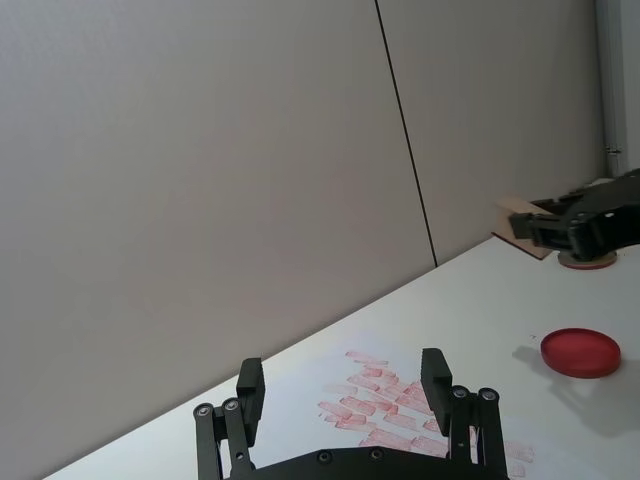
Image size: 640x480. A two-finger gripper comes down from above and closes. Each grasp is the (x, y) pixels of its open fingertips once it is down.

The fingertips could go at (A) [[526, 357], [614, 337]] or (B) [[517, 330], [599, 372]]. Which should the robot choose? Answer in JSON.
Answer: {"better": "A", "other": "finger_hits_object"}

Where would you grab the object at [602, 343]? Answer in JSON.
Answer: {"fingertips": [[528, 350], [636, 361]]}

